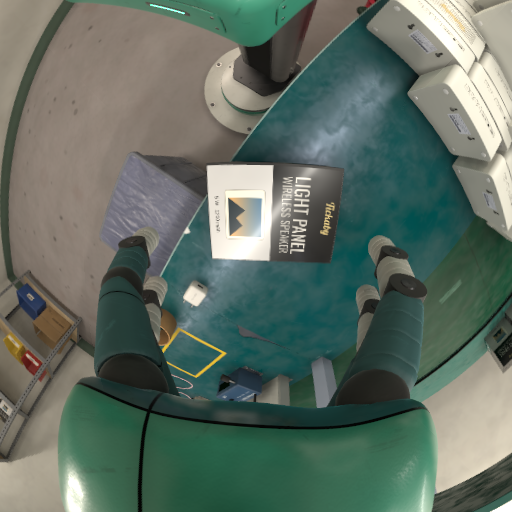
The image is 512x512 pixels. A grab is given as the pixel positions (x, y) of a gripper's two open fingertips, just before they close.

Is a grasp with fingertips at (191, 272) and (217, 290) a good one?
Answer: No

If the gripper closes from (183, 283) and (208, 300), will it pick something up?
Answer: Yes

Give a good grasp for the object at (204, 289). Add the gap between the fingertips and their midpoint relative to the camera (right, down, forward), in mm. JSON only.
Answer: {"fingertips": [[184, 283], [208, 298]], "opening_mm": 58, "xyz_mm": [-119, 71, 424]}

